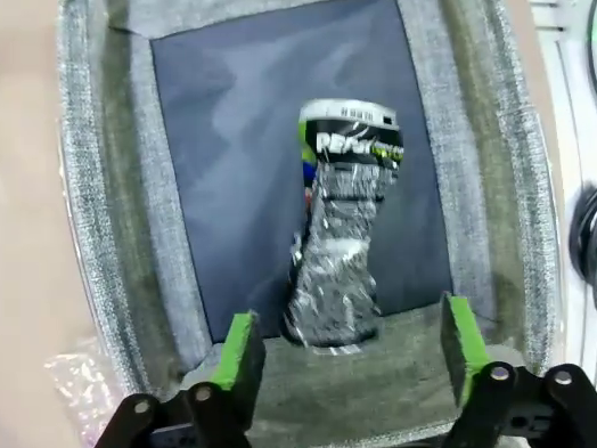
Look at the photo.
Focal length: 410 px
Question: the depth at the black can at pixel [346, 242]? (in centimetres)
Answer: Approximately 20.8 centimetres.

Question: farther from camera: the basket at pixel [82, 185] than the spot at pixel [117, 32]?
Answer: Nope

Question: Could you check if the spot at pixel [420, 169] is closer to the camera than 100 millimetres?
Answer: Nope

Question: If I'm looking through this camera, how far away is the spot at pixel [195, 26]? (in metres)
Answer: The depth is 0.235 metres.

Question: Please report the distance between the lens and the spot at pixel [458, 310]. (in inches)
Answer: 4.8 inches or so.

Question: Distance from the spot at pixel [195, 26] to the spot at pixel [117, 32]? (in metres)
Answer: Roughly 0.049 metres.

